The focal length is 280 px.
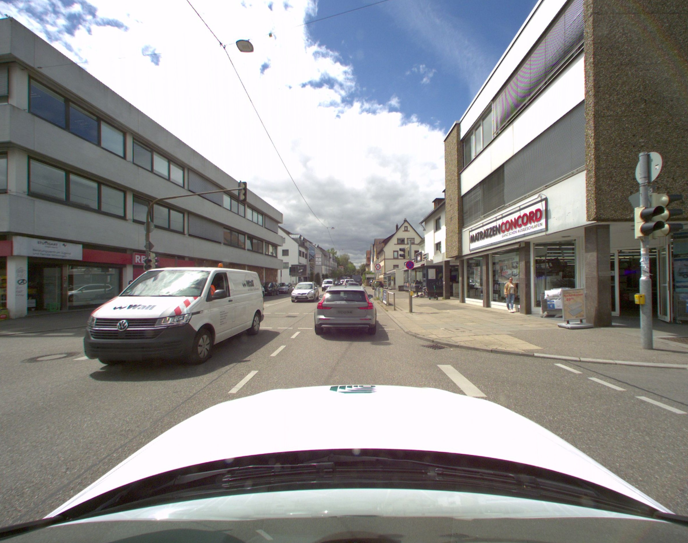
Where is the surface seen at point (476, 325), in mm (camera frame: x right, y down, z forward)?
(4336, 1741, 9024)

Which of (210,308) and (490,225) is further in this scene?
(490,225)

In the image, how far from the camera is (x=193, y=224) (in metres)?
23.8

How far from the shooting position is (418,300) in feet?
67.5

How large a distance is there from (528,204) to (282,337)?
9.91 meters

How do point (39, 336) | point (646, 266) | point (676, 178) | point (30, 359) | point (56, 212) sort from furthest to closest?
point (56, 212)
point (39, 336)
point (676, 178)
point (30, 359)
point (646, 266)

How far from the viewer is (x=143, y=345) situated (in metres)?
5.12

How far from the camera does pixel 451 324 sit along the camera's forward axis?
30.6ft

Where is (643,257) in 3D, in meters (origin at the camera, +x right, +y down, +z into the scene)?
(6.00, -0.28, 5.51)

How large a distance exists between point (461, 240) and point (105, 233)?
20048 millimetres

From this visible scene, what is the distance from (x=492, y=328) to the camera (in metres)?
8.14

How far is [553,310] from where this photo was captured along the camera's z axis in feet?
34.0

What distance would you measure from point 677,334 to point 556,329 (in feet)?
7.68

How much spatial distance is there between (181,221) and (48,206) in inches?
390

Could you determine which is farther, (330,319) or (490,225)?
(490,225)

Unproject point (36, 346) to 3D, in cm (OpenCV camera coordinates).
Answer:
(-792, 193, 730)

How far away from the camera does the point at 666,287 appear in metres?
7.79

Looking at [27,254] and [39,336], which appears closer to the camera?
[39,336]

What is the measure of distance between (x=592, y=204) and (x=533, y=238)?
3307 millimetres

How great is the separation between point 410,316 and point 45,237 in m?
17.1

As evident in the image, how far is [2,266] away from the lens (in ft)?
49.0

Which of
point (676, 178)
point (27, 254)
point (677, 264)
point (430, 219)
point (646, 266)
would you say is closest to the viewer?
point (646, 266)

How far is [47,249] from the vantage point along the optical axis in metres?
13.0
